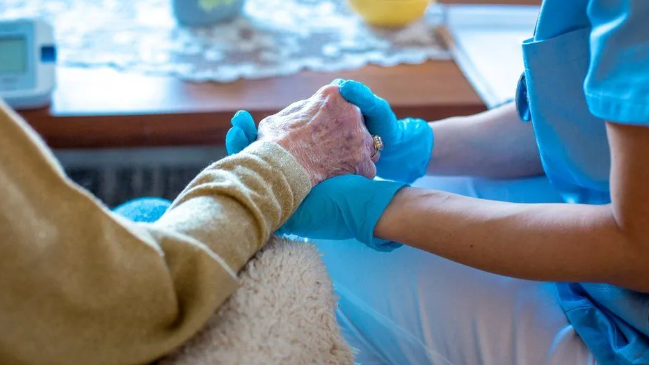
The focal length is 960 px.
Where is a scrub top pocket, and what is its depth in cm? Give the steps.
Pixel: (567, 117)
Edges: (549, 39), (585, 202)
Size in the image = sqrt((585 - 549)**2 + (202 - 39)**2) = 167 px
True size ~ 19.0 cm
Distance from the camera = focal length * true size / size in the image = 960 * 19.0 / 167 = 109.2 cm
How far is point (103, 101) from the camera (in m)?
1.552
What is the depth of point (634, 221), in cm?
95.7
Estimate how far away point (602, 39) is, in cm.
96.7
